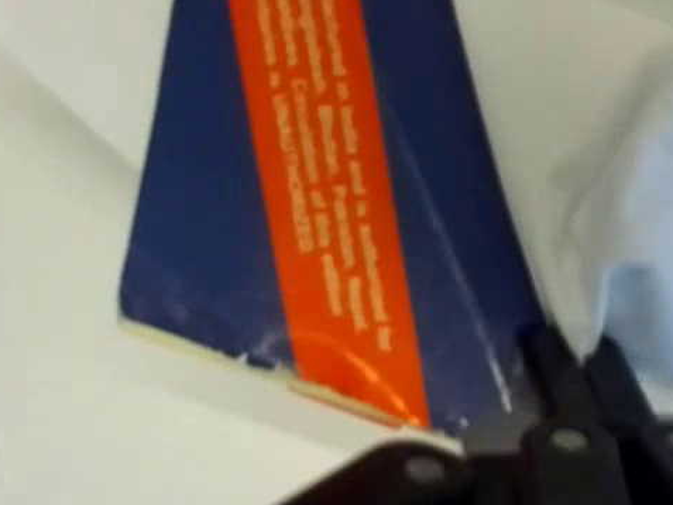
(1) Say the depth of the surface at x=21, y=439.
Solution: ~26.8 centimeters
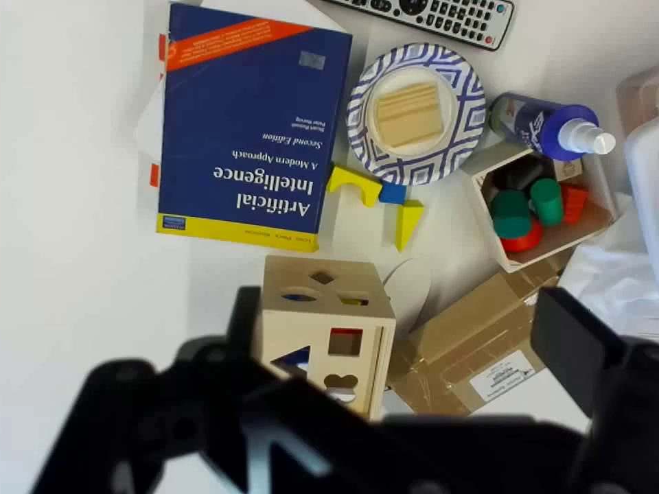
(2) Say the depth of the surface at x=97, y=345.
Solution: ~65.4 centimeters
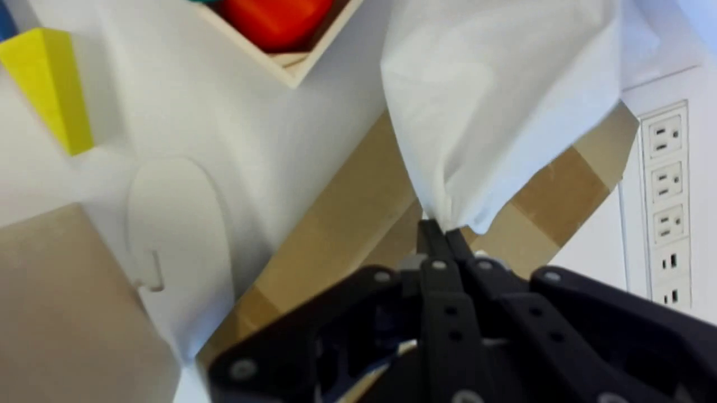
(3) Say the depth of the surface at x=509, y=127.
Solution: ~15.2 centimeters
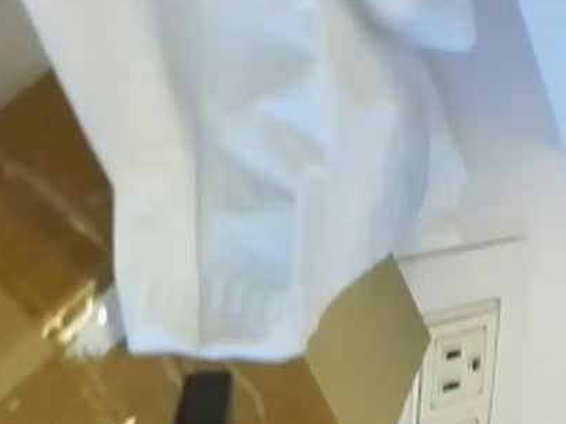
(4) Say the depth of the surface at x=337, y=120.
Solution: ~22.0 centimeters
